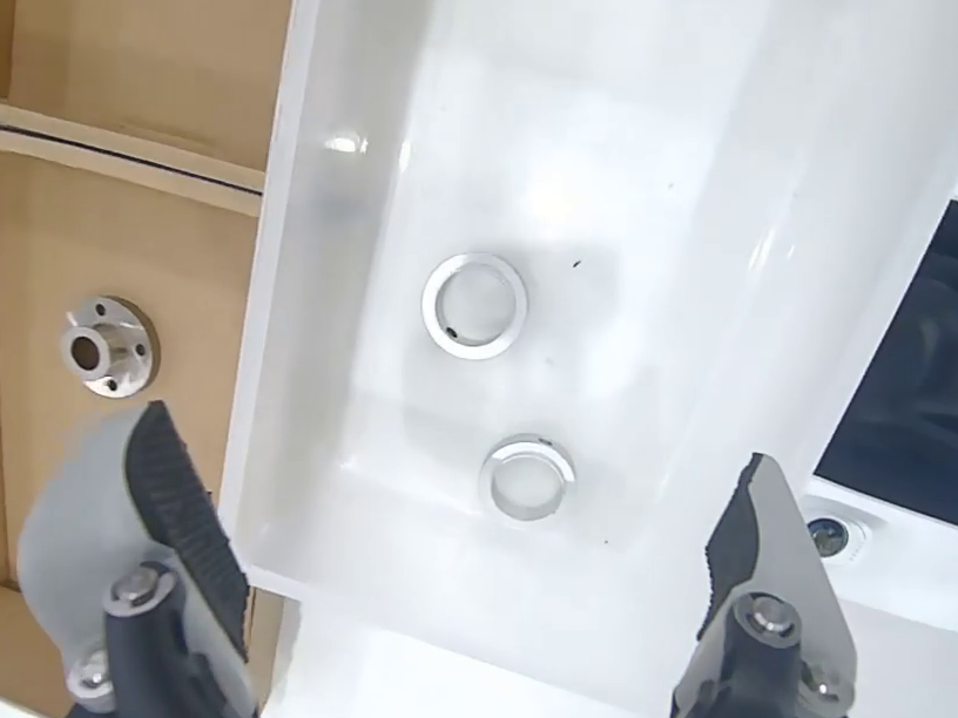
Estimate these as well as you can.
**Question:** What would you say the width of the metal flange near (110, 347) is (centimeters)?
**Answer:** About 5.7 centimeters across.

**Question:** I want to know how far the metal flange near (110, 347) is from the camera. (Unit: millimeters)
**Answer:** 294 millimeters.

